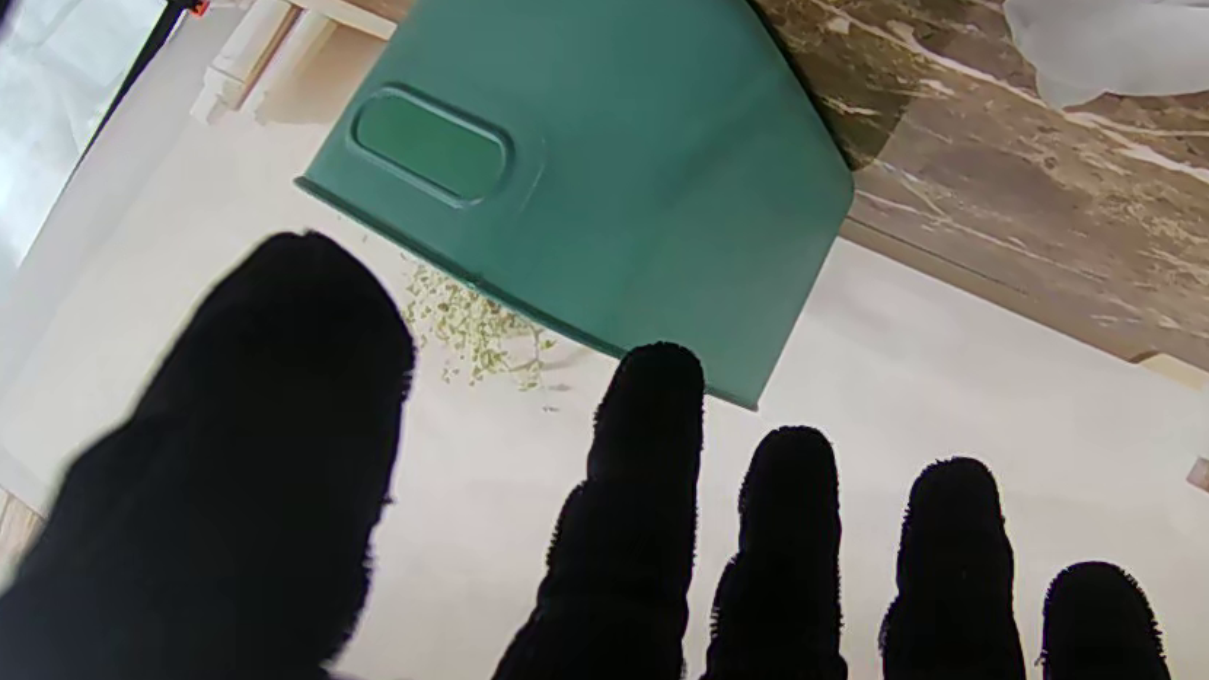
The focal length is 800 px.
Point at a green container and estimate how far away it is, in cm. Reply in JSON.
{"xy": [581, 149], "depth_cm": 28.0}
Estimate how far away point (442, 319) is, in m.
0.774
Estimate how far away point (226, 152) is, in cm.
90.4
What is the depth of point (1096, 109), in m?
0.255
